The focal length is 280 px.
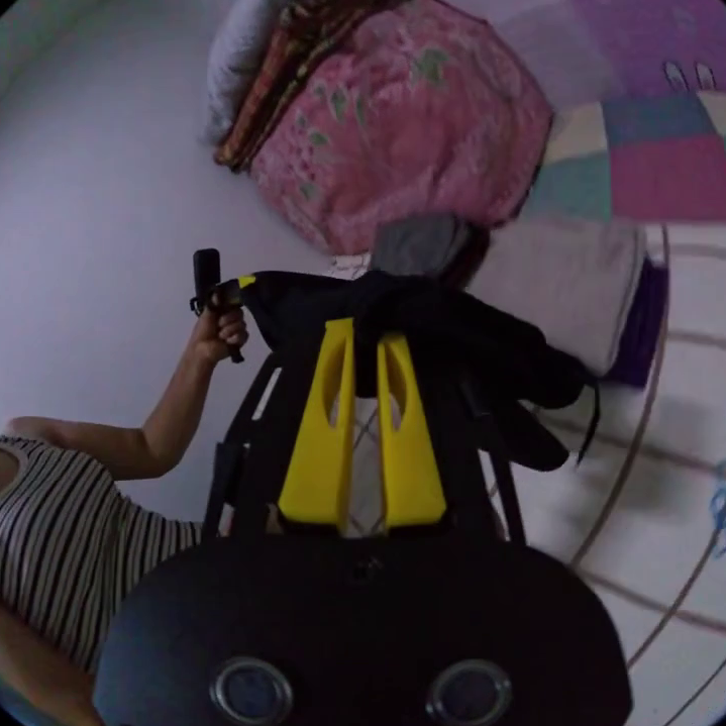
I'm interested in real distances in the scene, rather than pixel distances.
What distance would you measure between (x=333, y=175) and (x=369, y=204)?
0.20 metres

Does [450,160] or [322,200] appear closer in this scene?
[450,160]

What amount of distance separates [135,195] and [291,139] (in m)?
1.01

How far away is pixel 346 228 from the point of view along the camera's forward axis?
139.3 centimetres

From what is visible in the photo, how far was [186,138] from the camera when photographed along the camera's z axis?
3.945 feet

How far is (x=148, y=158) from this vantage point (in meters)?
1.11

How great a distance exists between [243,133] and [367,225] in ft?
2.58

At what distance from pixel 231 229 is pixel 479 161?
4.612 feet

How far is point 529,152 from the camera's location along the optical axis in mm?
797

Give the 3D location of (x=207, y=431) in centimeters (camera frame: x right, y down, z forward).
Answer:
(-97.0, 42.9, 158.6)

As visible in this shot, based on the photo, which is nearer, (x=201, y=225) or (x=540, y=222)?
(x=540, y=222)

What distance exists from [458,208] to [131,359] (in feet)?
5.75

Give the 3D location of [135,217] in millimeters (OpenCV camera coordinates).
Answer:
(-1289, -815, 1164)

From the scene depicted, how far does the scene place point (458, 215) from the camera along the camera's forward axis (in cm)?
79.8

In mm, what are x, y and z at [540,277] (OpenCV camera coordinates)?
(405, -194, 553)

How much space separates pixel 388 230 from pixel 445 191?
26.6 cm

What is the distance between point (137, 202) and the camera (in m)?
1.15

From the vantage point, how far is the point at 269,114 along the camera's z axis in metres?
0.90

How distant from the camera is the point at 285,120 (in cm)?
88.5

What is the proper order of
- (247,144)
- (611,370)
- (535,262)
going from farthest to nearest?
(247,144) → (535,262) → (611,370)

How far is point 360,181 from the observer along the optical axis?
100.9 cm

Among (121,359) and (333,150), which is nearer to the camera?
(333,150)

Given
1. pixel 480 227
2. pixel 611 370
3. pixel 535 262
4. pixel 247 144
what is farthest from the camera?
pixel 247 144
